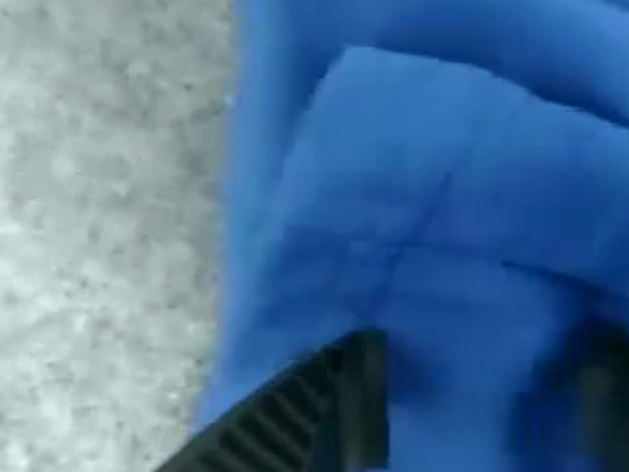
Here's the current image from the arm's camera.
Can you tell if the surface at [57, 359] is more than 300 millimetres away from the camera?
no
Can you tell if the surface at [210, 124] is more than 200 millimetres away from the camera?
no
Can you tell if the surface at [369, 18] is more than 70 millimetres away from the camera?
yes
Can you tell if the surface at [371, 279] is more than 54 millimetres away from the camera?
yes
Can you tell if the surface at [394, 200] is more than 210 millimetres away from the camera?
no
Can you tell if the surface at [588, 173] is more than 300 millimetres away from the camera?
no
